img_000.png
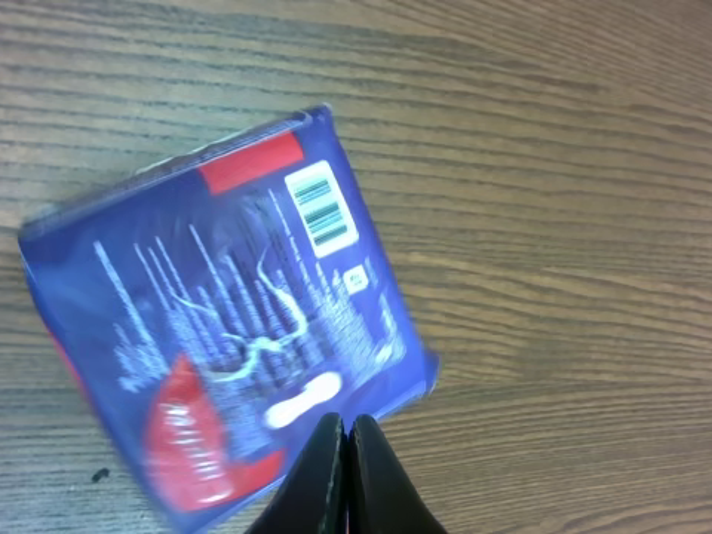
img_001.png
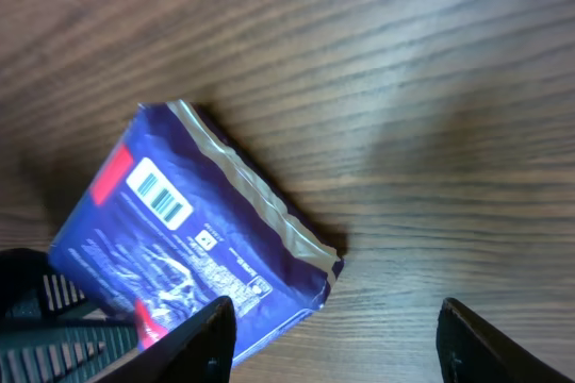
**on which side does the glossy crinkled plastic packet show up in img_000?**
left

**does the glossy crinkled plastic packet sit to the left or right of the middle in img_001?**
left

